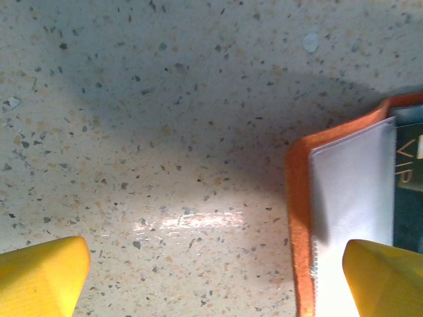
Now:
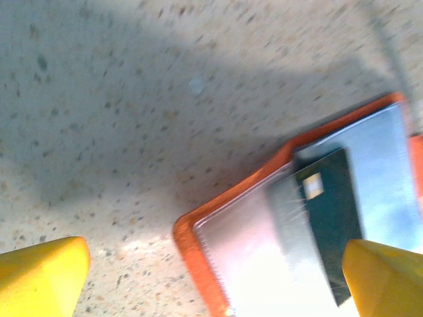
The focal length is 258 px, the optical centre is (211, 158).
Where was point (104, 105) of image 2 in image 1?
[215, 47]
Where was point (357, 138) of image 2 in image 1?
out of view
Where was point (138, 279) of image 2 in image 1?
[210, 245]
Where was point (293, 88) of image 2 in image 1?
[408, 60]
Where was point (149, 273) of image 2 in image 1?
[222, 240]
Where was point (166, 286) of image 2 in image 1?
[237, 257]
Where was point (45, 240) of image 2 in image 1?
[126, 187]
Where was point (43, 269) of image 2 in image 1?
on the gripper
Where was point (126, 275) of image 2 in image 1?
[199, 239]
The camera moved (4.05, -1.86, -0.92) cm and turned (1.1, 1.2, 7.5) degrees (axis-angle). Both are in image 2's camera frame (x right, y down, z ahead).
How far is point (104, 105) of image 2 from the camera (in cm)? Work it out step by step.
In image 1: (215, 47)
Lens distortion: small
Corrected for the turn = (215, 47) rotated by (-1.1, -1.2, -7.5) degrees = (196, 54)
Shift in x = 196 - 104 = 92 px
Pixels from centre = 196 - 211 = -15 px
Depth = (focal length * move right - pixels from centre * move ahead) / shift = (258 * 4.05 - (-15) * (-0.92)) / 92 = (1044.9 - 13.8) / 92 = 1031.1 / 92 = 11.2 cm
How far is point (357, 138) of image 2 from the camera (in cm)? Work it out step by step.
In image 1: out of view, so can't triangulate
Depth by eye: about 13.7 cm
